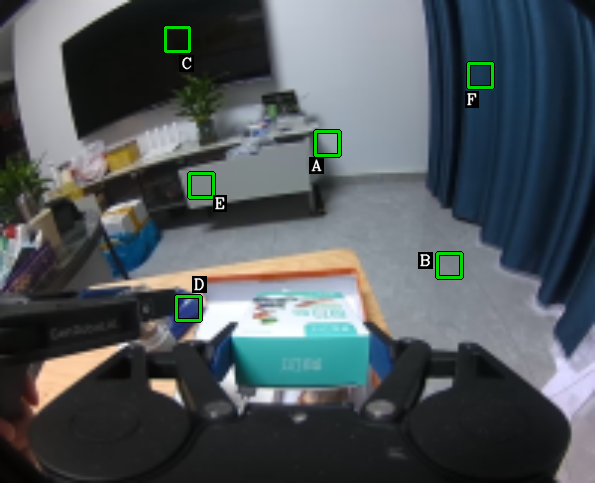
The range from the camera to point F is 82 centimeters.
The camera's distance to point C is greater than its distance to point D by 72 centimeters.
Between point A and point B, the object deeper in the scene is point A.
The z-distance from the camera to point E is 124 centimeters.
